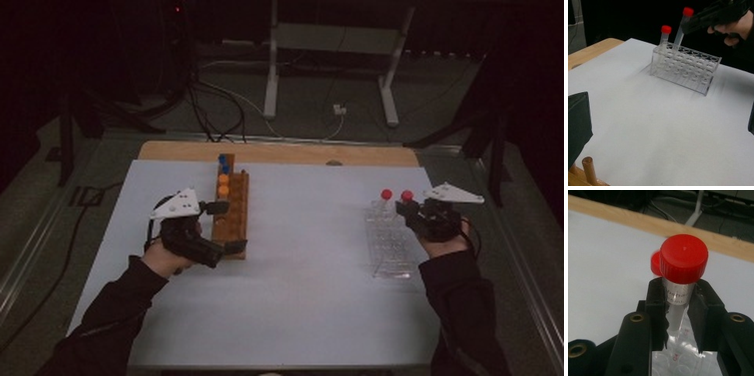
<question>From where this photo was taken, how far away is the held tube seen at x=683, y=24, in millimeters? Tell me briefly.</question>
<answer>Estimated at 377 millimetres.</answer>
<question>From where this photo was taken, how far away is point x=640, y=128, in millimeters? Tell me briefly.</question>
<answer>Estimated at 300 millimetres.</answer>
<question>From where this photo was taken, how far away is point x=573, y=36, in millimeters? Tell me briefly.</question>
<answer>Estimated at 2074 millimetres.</answer>
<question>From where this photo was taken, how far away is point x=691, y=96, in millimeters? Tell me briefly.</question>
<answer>Estimated at 399 millimetres.</answer>
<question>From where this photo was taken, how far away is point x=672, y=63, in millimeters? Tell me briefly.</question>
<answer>Estimated at 417 millimetres.</answer>
